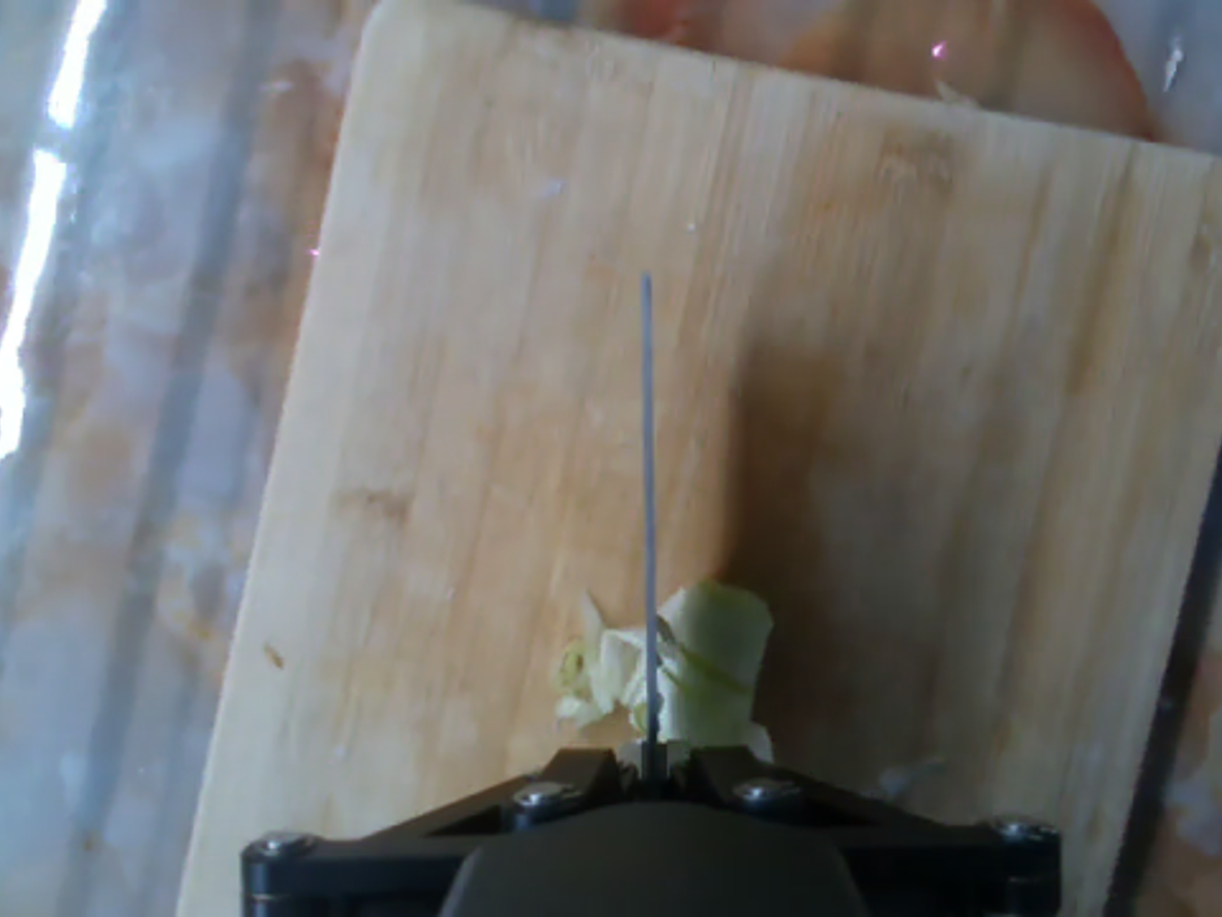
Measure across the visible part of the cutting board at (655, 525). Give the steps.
Physical size ≈ 23.3 cm
Endpoints: (279, 450), (1172, 630)
Size in pixels = sqrt((1172 - 279)^2 + (630 - 450)^2) = 911 px
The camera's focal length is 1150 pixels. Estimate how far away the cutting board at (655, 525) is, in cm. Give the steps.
Depth = focal length * physical size / size in pixels = 1150 * 23.3 / 911 = 29.4 cm
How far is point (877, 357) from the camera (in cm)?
29.2
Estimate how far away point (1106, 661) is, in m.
0.291
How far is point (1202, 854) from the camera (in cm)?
30.8
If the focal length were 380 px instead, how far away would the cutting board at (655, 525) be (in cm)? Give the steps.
Depth = focal length * physical size / size in pixels = 380 * 23.3 / 911 = 9.7 cm
